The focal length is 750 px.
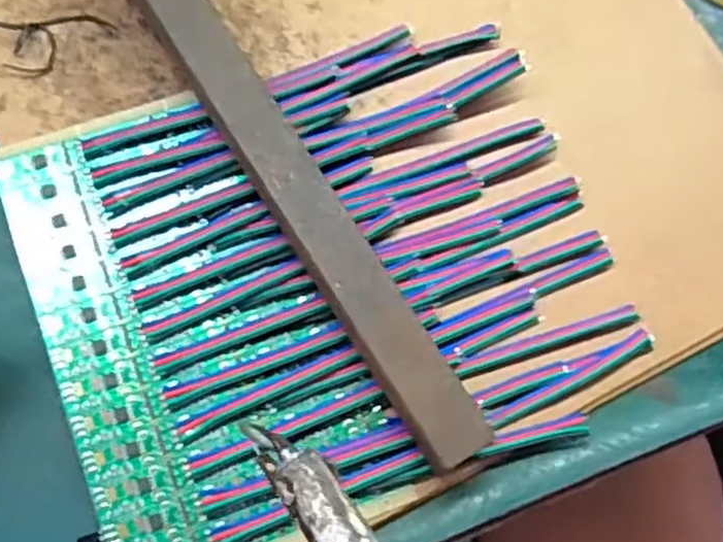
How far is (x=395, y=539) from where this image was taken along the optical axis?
0.799 feet

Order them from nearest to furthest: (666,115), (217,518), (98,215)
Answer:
(217,518) < (98,215) < (666,115)

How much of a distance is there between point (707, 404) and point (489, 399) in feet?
0.25

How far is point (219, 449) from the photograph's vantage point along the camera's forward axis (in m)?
0.24

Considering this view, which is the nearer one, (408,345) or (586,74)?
(408,345)

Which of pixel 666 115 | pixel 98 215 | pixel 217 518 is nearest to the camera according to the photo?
pixel 217 518

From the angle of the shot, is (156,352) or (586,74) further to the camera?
(586,74)

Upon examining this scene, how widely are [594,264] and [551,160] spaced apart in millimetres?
42

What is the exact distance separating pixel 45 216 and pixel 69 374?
5.7 centimetres

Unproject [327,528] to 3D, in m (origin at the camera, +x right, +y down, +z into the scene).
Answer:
(-0.009, 0.063, 0.180)

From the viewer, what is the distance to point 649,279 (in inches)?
10.61

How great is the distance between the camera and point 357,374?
251mm

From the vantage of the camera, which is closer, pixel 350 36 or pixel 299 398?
pixel 299 398

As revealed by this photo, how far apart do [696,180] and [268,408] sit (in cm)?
17.4

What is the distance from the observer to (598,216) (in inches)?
10.85

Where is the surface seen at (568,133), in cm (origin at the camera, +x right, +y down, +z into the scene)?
(7.6, -5.1, 28.4)

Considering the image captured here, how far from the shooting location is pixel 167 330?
9.93 inches

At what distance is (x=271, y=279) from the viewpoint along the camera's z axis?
259 mm

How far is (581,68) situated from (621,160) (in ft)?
0.13

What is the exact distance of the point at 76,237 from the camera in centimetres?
25.7

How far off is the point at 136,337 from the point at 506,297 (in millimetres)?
128

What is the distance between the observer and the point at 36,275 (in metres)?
0.25

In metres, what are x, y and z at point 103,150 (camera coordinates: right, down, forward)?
(-0.093, -0.043, 0.268)
